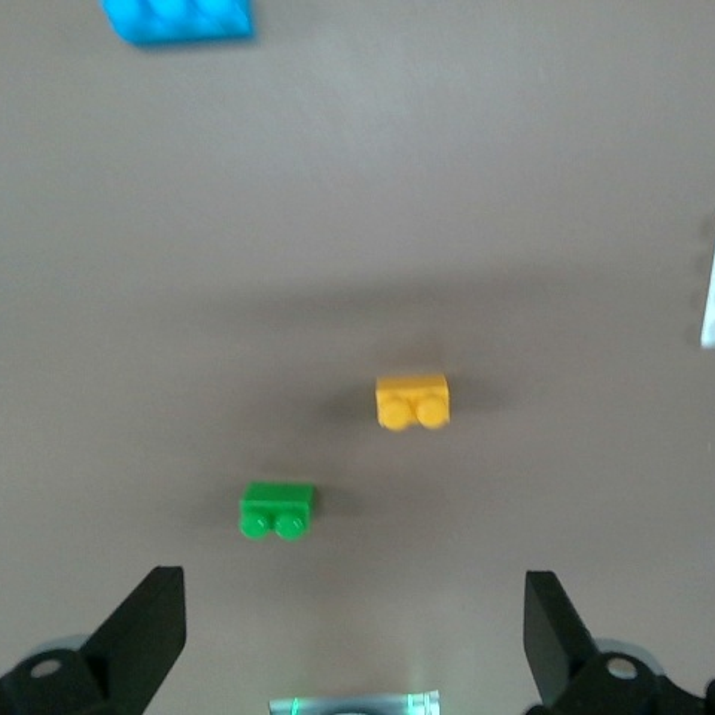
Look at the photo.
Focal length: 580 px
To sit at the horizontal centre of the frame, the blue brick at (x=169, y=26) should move right.
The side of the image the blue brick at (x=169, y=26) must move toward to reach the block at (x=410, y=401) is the right.
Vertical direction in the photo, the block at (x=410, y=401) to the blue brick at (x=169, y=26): up.
